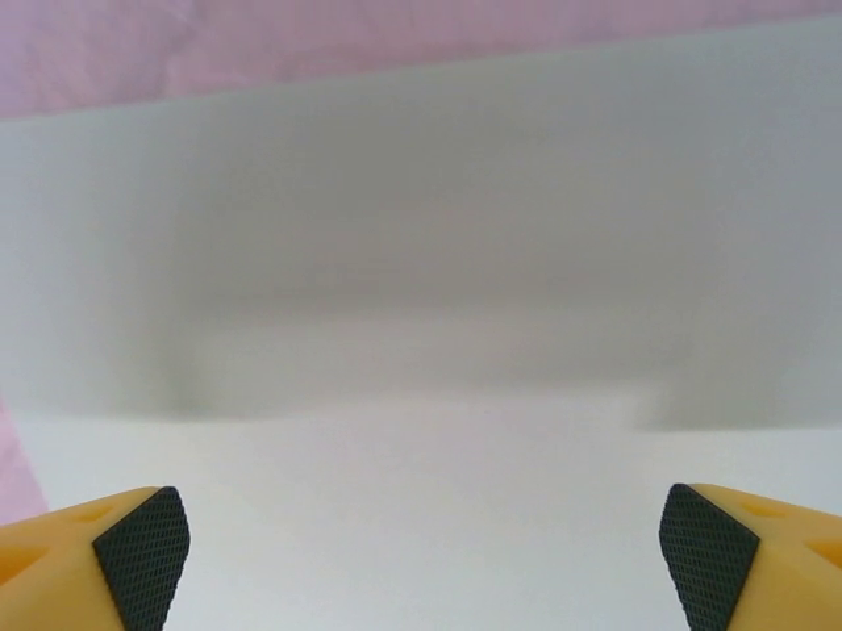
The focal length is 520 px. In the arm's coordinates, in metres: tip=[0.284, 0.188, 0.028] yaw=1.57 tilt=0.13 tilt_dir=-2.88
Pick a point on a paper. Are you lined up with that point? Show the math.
Paper: pixel (421, 250)
Going straight down, the gripper lands at: (425, 448)
Gap right in the image ≈ 0.000 m
Gap up in the image ≈ 0.043 m
Image right, in the arm's axes = (cos(yaw), sin(yaw)) = (cos(1.57), sin(1.57)) = (0.001, 1.000)
Image up, in the arm's axes = (-sin(yaw), cos(yaw)) = (-1.000, 0.001)
Move = gap right * image right + gap up * image up = 0.000 * (0.001, 1.000) + 0.043 * (-1.000, 0.001) = (-0.043, 0.000) m
Target = tip + move = (0.284, 0.188) + (-0.043, 0.000) = (0.241, 0.188) m
Distance to move = sqrt((-0.043)^2 + 0.000^2) = 0.043 m
Lined up (within 0.02 m)? 0.043 >= 0.02, so no
